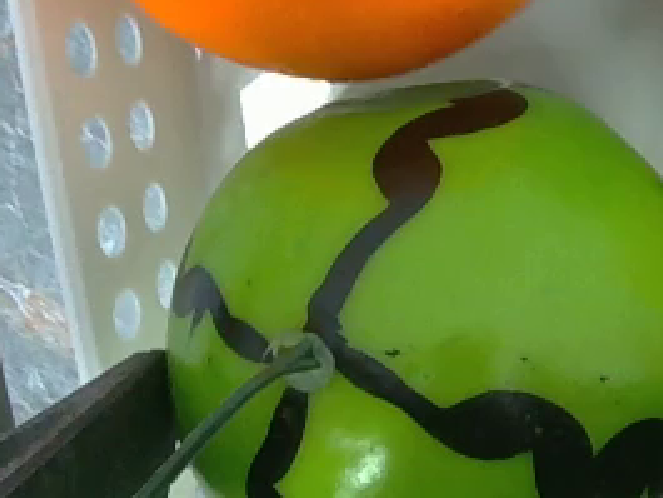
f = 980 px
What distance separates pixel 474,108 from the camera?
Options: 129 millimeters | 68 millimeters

129 millimeters

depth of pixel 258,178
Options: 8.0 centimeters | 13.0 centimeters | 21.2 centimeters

13.0 centimeters

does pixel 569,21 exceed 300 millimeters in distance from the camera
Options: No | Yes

No

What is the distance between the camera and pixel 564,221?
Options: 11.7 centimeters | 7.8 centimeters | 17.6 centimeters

11.7 centimeters

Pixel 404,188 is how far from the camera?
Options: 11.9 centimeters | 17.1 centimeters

11.9 centimeters

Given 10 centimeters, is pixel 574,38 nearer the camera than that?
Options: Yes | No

No

